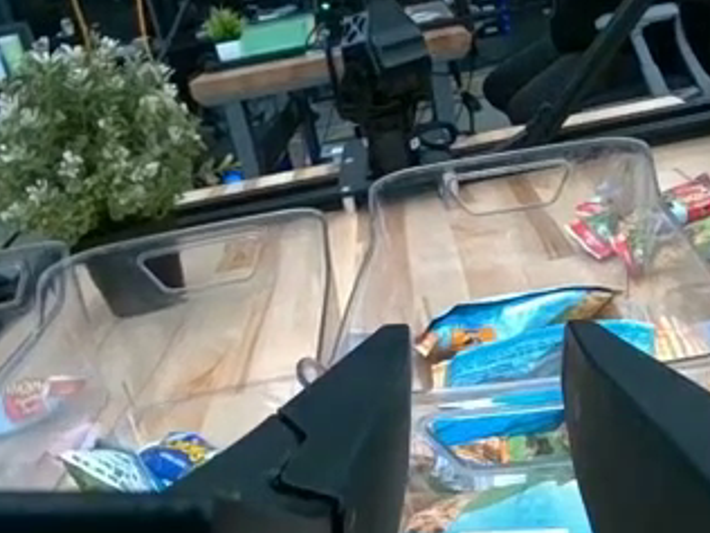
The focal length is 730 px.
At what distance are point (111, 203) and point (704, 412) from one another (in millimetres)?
519

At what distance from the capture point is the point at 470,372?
39.9cm

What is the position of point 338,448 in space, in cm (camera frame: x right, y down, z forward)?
(-0.1, 1.7, 6.9)

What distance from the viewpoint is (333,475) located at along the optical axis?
0.06 m

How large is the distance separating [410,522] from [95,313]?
303mm

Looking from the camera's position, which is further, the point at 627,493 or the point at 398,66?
the point at 398,66

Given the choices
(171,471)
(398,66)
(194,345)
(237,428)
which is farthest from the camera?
(398,66)

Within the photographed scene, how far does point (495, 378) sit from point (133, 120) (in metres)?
0.34

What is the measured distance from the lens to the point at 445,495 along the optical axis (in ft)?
1.01

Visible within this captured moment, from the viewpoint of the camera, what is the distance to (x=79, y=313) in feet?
1.58

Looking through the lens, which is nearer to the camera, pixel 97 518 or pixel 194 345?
pixel 97 518

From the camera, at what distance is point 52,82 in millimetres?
551

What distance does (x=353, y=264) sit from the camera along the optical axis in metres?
0.62

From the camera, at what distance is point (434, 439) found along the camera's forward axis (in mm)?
343

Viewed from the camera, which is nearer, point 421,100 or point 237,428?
point 237,428

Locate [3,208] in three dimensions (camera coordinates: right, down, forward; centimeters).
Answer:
(-25.0, -4.3, 54.3)

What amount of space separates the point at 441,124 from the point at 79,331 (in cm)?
44.1

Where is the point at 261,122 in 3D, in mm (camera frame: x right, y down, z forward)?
(-296, -468, 2380)

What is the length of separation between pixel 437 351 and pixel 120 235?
0.908 ft

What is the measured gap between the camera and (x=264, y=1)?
10.527ft

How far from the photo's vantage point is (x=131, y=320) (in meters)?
0.59

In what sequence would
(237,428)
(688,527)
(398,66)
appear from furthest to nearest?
(398,66)
(237,428)
(688,527)

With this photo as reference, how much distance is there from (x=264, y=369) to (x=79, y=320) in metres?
0.12
